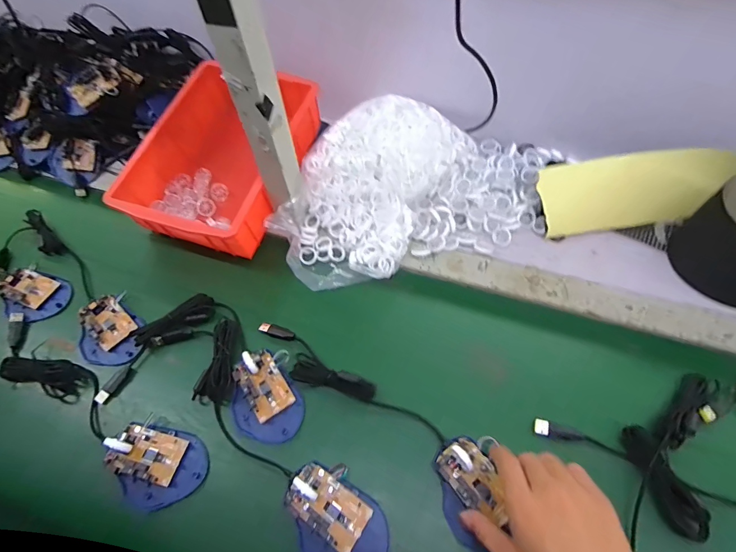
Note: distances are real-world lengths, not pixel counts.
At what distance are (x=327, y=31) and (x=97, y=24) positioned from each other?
44.5 centimetres

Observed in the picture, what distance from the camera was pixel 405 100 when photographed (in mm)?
554

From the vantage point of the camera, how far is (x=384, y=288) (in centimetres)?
50.7

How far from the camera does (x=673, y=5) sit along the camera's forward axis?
56.2 centimetres

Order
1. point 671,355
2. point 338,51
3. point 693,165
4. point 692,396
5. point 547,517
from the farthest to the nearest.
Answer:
point 338,51, point 693,165, point 671,355, point 692,396, point 547,517

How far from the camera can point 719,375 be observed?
16.45 inches

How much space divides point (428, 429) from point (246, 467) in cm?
19.9

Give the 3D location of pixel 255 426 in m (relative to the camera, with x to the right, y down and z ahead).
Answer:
(-0.125, 0.168, 0.415)

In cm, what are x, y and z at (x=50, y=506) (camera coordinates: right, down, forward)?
(-34.2, 24.8, 40.0)

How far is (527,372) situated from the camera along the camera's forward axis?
0.422 metres

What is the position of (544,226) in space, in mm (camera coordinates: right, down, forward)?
(255, -71, 543)

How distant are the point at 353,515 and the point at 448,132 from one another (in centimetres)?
50.5

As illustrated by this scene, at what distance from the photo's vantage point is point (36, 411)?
44.1cm

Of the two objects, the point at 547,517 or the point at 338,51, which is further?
the point at 338,51

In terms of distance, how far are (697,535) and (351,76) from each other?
75.8 cm

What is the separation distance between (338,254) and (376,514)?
0.323m

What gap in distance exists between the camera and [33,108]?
2.207 feet

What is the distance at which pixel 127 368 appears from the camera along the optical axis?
18.29 inches

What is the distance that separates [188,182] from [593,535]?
65.1cm

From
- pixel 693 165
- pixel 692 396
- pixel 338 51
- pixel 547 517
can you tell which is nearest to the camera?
pixel 547 517

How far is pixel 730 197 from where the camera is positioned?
1.440ft

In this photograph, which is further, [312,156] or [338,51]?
[338,51]

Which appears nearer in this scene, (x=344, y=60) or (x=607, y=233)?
(x=607, y=233)
